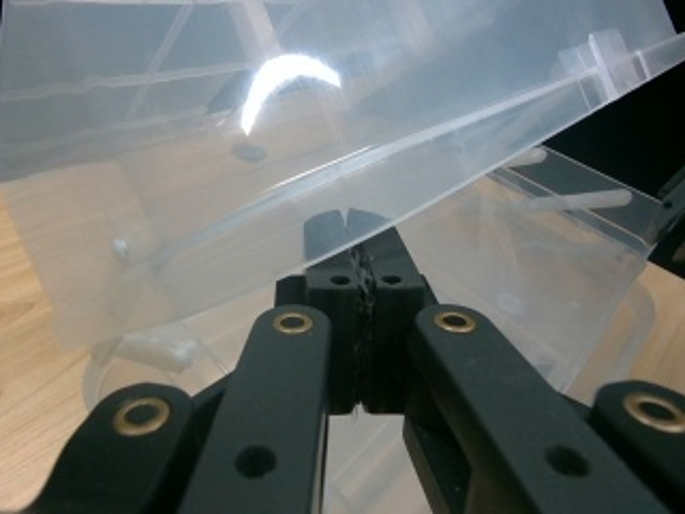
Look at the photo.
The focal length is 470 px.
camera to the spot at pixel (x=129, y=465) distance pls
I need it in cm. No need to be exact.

Its depth is about 5 centimetres.

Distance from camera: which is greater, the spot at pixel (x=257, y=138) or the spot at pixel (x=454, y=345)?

It would be the spot at pixel (x=257, y=138).

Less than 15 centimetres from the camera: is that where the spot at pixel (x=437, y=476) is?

yep

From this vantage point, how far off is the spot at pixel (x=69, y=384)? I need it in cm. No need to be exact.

It's 30 centimetres away.

